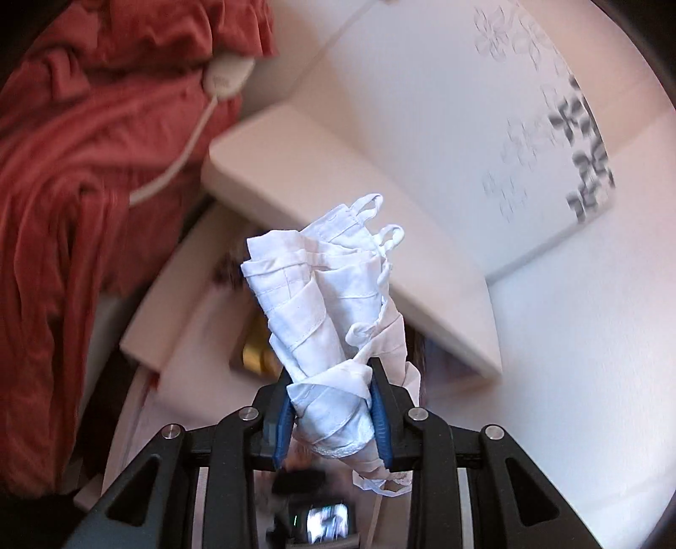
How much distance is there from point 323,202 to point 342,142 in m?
0.120

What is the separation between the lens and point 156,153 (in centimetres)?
17.7

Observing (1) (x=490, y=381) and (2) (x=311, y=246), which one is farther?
(1) (x=490, y=381)

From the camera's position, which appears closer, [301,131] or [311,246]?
[311,246]

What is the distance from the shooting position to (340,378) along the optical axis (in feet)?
0.300

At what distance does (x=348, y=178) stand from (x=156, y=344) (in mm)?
326

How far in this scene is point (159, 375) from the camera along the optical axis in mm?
254

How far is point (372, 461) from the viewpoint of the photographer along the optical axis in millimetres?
101

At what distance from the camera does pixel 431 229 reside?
1.285 ft

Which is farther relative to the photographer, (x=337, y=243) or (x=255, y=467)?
(x=337, y=243)

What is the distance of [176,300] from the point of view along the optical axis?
296 millimetres

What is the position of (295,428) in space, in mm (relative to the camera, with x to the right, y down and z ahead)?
(-16, 58, 95)

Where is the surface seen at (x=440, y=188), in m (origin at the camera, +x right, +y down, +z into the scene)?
(0.160, -0.150, 0.348)

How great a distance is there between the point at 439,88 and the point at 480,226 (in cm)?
24.5

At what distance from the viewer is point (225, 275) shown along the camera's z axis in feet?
1.126

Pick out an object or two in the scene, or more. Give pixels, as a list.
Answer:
- floral-patterned panel [549,106]
- red fabric [64,211]

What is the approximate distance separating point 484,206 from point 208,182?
39.2 cm

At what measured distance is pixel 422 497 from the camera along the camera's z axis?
0.135 ft
